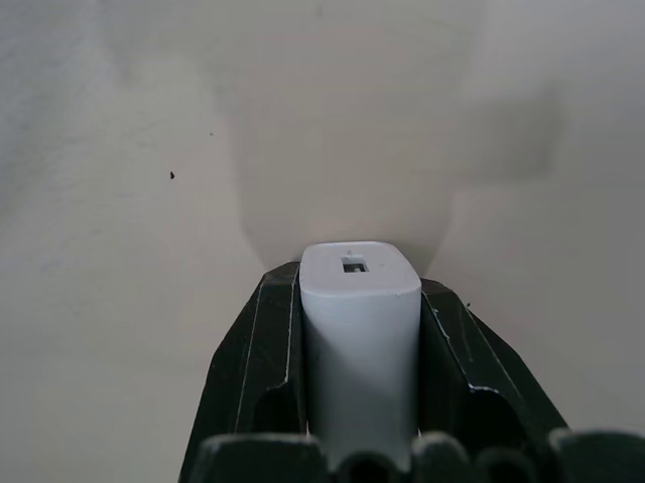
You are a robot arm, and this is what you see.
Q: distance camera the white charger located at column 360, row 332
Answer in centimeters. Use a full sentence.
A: From the viewpoint of this photo, the white charger located at column 360, row 332 is 7.0 cm away.
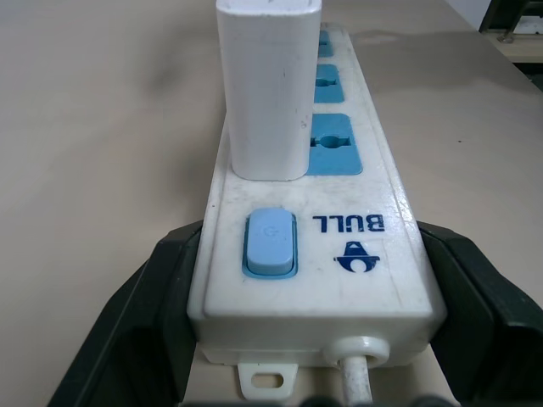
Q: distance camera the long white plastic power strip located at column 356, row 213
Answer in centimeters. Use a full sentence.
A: From the viewpoint of this photo, the long white plastic power strip located at column 356, row 213 is 8.9 cm away.
